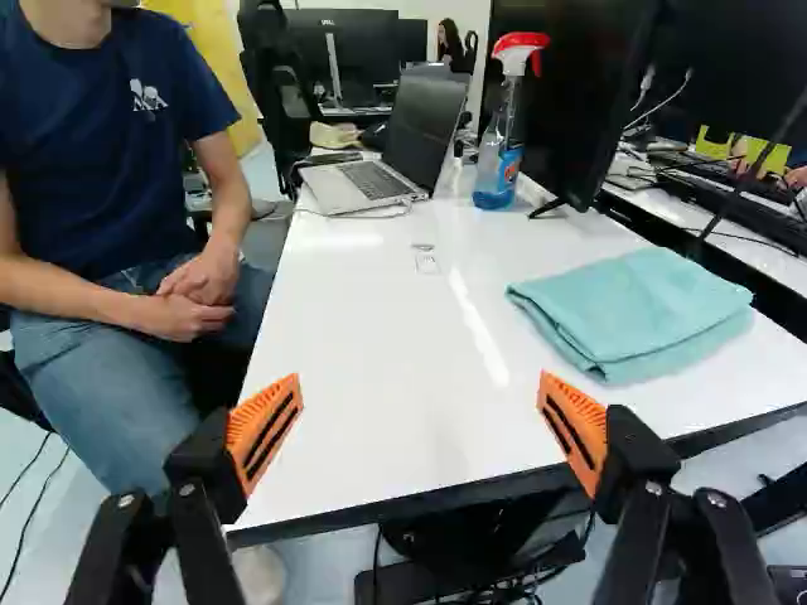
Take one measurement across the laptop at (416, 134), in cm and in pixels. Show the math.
Physical size ≈ 35.1 cm
Edges: (332, 215), (467, 86)
Size in pixels = sqrt((467 - 332)^2 + (215 - 86)^2) = 187 px
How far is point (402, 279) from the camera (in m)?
0.413
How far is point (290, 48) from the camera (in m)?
1.020
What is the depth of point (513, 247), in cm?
48.3
